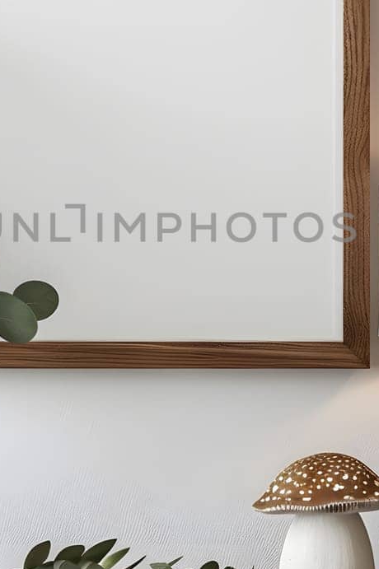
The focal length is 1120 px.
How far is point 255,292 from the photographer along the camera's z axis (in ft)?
5.00

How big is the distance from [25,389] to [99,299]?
162 mm

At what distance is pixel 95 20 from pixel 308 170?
0.36 meters

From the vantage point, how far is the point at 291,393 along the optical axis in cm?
154

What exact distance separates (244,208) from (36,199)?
0.28m

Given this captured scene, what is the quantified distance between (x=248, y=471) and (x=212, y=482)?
5 centimetres

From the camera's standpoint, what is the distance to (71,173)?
4.99 ft

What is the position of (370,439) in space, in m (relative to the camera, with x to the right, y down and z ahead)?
(0.25, 0.21, 1.55)

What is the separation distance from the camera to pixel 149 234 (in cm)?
152

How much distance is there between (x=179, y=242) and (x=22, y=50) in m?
0.34

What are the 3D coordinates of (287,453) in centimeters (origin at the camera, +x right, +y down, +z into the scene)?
(13, 23, 154)

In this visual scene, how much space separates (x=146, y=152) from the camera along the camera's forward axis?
152 cm

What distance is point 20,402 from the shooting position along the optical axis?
1.54 meters

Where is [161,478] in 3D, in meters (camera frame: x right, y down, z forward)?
(-0.04, 0.26, 1.54)

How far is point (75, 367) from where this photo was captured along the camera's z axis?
151 cm

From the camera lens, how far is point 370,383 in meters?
1.54

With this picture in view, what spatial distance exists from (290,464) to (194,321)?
9.1 inches

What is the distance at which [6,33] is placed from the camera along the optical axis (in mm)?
1522
